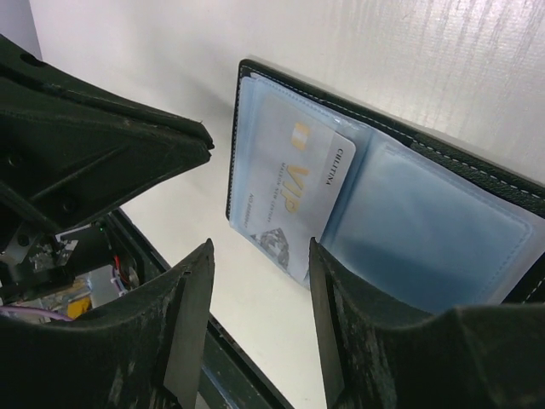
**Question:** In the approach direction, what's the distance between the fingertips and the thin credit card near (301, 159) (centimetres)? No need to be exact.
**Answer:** That'd be 3 centimetres.

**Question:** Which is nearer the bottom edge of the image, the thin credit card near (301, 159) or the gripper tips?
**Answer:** The gripper tips are closer to the bottom edge than the thin credit card near (301, 159).

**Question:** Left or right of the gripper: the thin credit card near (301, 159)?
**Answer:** Right, I think.

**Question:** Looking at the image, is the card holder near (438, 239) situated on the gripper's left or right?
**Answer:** Right, judging by the image.

